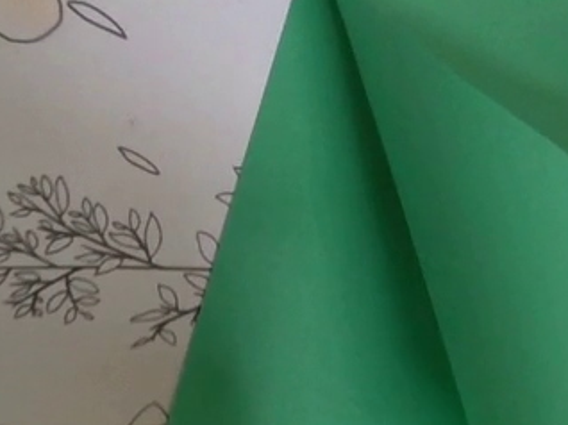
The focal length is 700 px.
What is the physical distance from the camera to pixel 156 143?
0.09 metres

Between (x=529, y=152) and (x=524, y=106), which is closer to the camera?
(x=529, y=152)

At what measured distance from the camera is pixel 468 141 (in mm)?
86

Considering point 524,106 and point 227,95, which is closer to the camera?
point 227,95

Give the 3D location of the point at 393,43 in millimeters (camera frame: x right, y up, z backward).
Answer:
(14, 22, -92)

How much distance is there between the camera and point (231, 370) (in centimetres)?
9.8

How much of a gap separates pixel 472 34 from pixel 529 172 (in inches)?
1.32

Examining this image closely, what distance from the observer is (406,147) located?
9.1cm

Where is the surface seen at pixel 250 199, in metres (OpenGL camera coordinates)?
(-0.004, 0.002, -0.096)

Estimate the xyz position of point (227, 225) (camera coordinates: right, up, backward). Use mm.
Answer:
(-8, -2, -95)

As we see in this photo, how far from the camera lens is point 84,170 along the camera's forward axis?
0.09 metres

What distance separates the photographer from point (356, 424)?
0.11 meters

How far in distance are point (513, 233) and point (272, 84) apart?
3.7cm

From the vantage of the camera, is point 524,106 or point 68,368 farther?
point 524,106

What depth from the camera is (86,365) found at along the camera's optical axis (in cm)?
9.0

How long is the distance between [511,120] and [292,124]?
2.9 cm

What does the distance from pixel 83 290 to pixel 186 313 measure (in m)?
0.01

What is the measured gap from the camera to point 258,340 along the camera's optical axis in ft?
0.33

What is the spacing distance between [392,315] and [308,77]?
0.04 meters

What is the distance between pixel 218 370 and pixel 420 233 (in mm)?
34

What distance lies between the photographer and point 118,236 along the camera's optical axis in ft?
0.29
